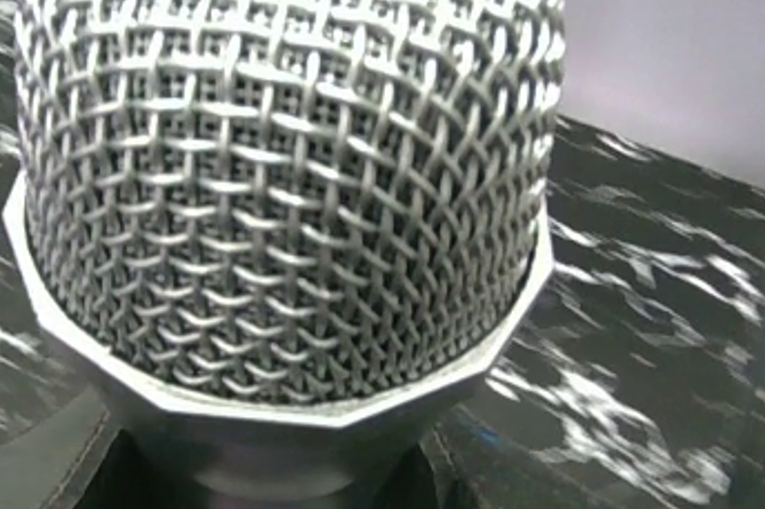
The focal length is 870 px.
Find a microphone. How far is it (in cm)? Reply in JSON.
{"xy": [290, 27], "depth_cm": 6.0}
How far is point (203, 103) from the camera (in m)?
0.06
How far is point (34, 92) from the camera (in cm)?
6.9
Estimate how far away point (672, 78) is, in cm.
68.8
